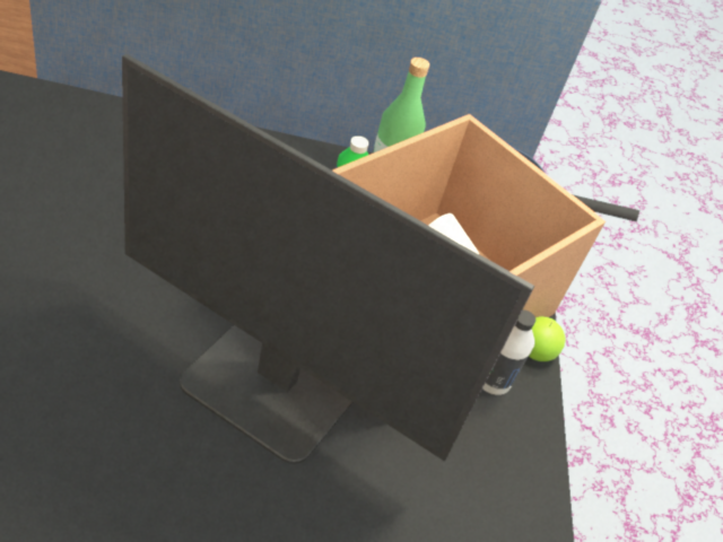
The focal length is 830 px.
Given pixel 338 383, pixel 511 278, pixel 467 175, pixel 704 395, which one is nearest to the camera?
pixel 511 278

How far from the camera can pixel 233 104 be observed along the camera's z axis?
1.856m

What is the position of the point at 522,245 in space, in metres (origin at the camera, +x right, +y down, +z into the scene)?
(0.275, -0.043, 1.417)

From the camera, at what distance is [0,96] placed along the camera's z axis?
1.542m

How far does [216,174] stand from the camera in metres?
1.001

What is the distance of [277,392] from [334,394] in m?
0.085

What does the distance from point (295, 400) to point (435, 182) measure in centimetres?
49.0

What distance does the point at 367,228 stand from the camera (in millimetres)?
913

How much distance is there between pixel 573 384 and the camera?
2.305m

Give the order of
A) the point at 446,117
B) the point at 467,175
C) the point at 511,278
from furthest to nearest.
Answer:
1. the point at 446,117
2. the point at 467,175
3. the point at 511,278

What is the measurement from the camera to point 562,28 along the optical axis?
5.400 ft

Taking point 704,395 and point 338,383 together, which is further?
point 704,395

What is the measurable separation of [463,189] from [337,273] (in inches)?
21.74

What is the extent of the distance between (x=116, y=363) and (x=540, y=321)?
0.653 m

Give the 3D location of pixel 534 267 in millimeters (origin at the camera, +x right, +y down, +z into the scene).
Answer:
(248, -6, 1188)

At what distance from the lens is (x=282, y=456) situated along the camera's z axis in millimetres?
1131

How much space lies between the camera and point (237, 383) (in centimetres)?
119.8

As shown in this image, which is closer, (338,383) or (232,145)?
(232,145)

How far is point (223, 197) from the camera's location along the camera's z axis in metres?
1.018

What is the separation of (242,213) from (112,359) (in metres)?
0.342

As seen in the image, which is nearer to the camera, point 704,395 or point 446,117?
point 446,117

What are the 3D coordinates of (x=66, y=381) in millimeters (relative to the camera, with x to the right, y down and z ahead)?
(-412, 154, 1157)

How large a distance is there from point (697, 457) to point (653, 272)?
692mm
